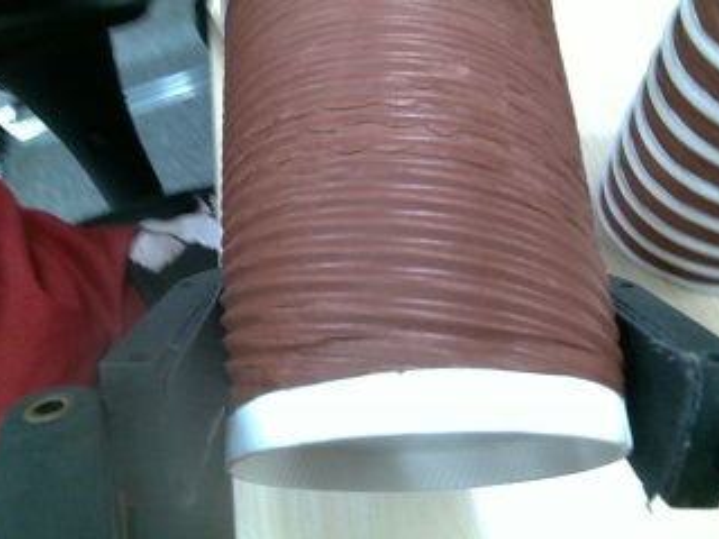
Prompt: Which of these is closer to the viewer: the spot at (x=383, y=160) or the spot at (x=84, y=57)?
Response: spot at (x=383, y=160)

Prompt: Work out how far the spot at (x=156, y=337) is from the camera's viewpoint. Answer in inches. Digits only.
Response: 2.6

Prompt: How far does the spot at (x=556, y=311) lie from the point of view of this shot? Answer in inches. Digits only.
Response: 2.3

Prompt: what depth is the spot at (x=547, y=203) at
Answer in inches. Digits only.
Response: 2.5

